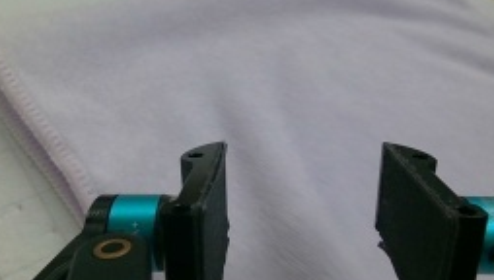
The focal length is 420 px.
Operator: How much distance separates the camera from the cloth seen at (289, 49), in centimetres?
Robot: 24.4 centimetres
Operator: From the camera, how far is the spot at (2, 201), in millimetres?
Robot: 141 millimetres
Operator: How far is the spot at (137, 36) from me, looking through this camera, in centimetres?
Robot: 20.9 centimetres
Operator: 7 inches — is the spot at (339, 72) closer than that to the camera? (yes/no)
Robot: No
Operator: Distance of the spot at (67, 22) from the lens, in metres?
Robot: 0.195 metres
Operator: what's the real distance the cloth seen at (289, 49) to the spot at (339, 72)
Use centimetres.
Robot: 3.2 centimetres
